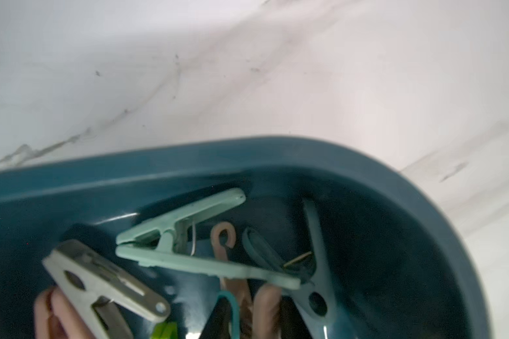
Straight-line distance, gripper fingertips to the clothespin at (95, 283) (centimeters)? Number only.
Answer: 6.8
